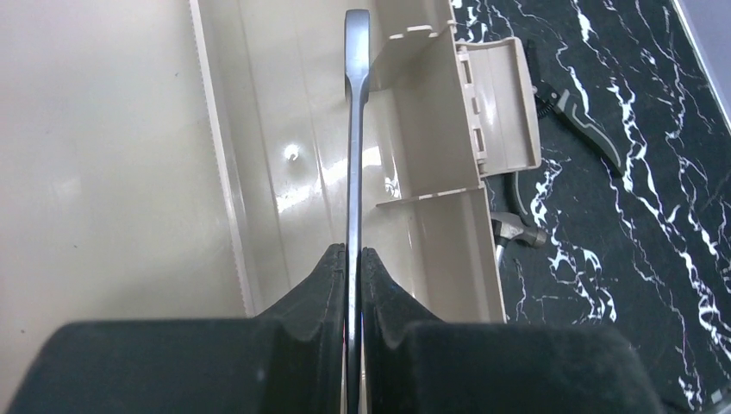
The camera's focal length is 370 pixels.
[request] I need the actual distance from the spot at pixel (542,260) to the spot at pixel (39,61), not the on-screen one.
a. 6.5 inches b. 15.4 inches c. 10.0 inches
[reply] b. 15.4 inches
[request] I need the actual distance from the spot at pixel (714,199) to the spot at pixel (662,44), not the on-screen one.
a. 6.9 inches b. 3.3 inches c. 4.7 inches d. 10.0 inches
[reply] a. 6.9 inches
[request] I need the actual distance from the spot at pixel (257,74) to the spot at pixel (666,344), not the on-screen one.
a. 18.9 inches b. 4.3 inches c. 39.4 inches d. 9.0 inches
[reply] a. 18.9 inches
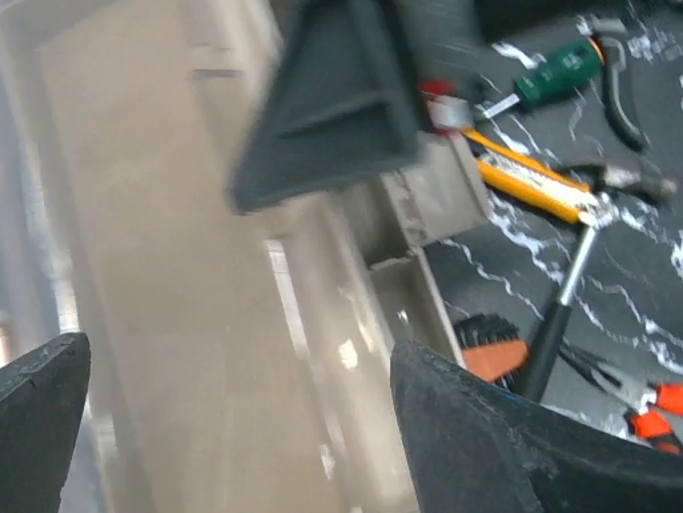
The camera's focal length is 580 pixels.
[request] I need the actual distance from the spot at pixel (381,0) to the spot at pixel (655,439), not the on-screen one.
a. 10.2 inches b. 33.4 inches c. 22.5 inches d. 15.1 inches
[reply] d. 15.1 inches
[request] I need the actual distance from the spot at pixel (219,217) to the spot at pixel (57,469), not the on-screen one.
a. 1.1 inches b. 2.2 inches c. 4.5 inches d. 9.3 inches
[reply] d. 9.3 inches
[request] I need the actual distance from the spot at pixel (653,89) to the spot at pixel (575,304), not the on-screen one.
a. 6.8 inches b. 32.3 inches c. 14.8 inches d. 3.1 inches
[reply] a. 6.8 inches
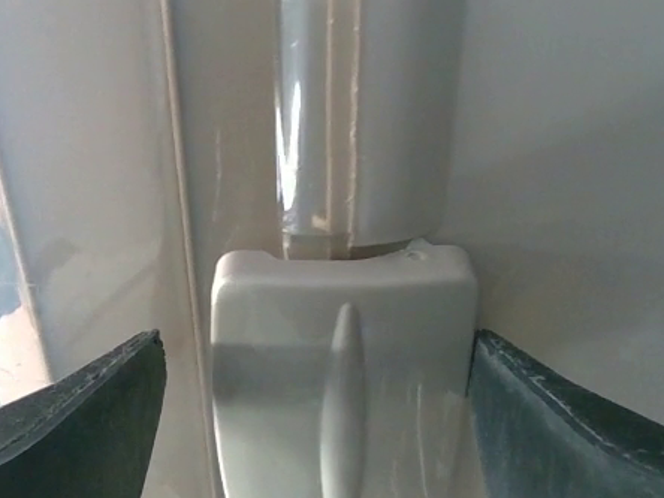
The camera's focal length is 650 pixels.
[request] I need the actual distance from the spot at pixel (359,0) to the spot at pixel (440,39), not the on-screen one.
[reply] 0.7 inches
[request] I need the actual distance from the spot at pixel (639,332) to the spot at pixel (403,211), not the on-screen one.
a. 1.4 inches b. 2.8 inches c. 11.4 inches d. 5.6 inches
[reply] b. 2.8 inches
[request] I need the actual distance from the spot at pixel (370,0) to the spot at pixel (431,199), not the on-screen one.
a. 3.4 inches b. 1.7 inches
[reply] b. 1.7 inches
